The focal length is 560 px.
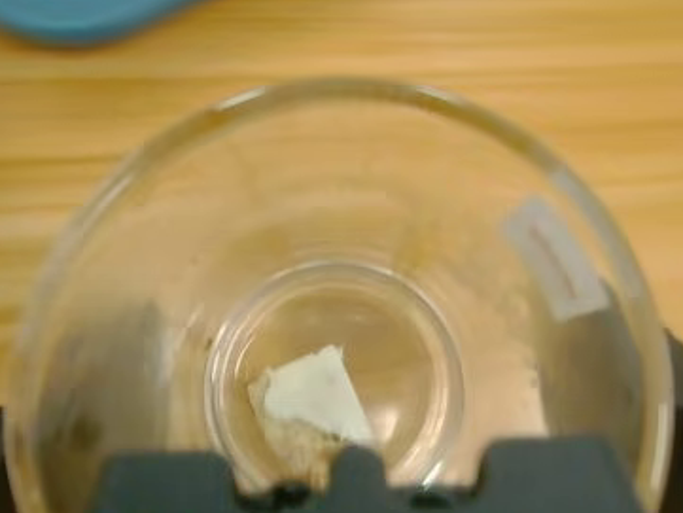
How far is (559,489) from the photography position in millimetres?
51

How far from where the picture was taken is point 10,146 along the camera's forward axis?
147mm

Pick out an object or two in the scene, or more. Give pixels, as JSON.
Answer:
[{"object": "cup", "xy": [345, 356]}]

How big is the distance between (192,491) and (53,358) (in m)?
0.046

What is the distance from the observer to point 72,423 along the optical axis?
0.288ft

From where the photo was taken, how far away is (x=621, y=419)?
8.8 centimetres

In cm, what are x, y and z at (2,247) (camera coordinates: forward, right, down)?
(14.1, -8.5, -0.2)

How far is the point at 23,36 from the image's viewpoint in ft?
0.502

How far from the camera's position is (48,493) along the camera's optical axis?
7.9 centimetres

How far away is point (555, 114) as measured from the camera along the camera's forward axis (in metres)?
0.165

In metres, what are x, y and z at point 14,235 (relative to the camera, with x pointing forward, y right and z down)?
(0.142, -0.082, -0.005)

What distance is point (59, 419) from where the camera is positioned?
0.085 meters
